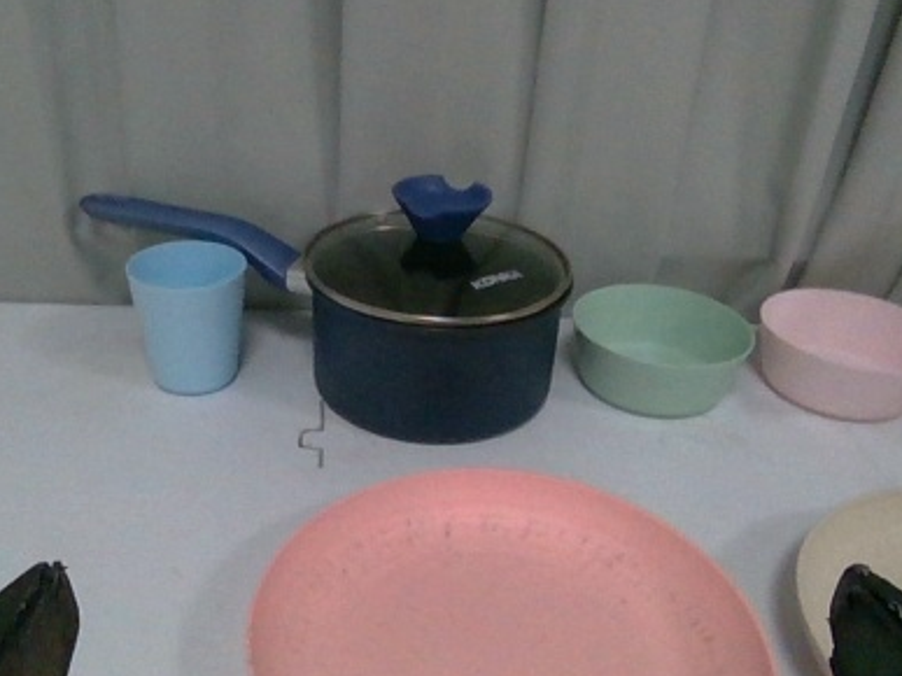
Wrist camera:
With depth held fixed, what translation aligns the gripper with the pink plate at (506, 672)? I need it in cm. A rough figure will do. Count left and up as positive. (-6, -26)
how far is the pink plate at (506, 672) in front of gripper along the direction its pointing
I need it in cm. A rough figure will do. 23
